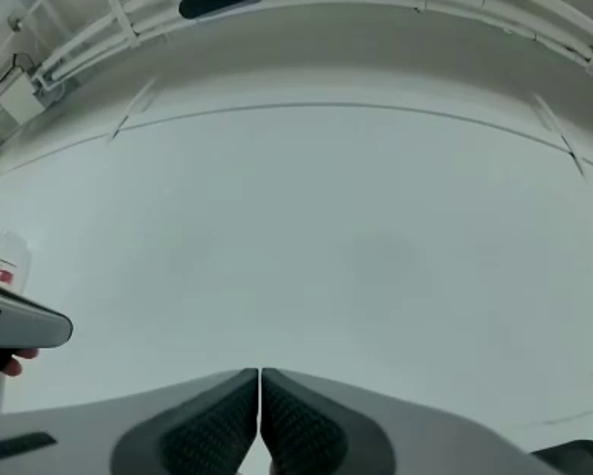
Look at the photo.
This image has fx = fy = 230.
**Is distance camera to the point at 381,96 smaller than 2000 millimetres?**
yep

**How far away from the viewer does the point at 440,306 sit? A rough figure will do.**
Roughly 517 millimetres.

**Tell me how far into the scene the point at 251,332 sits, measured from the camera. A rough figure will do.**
That's 525 millimetres.

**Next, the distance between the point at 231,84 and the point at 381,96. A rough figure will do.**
Just about 836 millimetres.

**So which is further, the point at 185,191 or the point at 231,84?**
The point at 231,84 is more distant.

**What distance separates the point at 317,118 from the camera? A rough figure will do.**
I'd say 896 millimetres.

